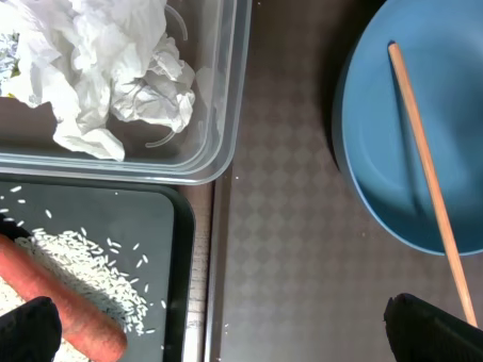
The lateral correction needed for the black tray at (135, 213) is to the left.
Only counting the approach direction, the carrot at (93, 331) is forward of the fingertip plane by 9.1 cm.
The planar move that aligns the end effector with the carrot is 8.2 cm left and 10.9 cm down.
To be level with the black tray, the gripper must still advance 14.5 cm.
